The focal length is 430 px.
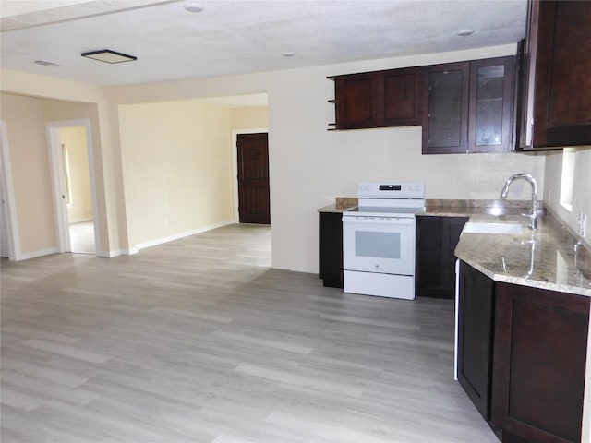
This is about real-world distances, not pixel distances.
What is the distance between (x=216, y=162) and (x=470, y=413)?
7.71 m

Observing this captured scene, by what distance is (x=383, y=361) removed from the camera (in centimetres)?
312

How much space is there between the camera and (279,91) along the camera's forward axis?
548 cm

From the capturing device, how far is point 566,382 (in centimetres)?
188

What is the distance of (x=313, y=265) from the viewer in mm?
5586

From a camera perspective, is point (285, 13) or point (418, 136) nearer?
point (285, 13)

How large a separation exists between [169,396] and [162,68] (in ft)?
12.8

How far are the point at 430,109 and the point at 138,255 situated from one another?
4844 mm

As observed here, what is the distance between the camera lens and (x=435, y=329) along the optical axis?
3.67m

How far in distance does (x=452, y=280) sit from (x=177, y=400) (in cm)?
290

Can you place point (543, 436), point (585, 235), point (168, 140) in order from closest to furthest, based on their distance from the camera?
point (543, 436) < point (585, 235) < point (168, 140)

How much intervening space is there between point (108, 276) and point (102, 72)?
2585mm

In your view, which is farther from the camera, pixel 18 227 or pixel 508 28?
pixel 18 227

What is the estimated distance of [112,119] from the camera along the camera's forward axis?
6.65 metres

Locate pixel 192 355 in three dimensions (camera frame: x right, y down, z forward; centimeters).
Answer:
(-78, 102, 330)

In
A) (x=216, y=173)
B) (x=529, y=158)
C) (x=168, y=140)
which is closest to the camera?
(x=529, y=158)

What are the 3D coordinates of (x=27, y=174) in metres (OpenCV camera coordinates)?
(-4.17, -0.73, 6.77)

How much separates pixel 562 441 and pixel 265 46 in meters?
3.82

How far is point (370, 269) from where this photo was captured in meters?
4.60

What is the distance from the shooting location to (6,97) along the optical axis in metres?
6.40

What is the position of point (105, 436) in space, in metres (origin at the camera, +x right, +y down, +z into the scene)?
(-1.02, 1.16, 2.35)

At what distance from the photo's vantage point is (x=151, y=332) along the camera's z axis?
3.76m

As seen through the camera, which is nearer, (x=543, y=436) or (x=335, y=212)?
(x=543, y=436)
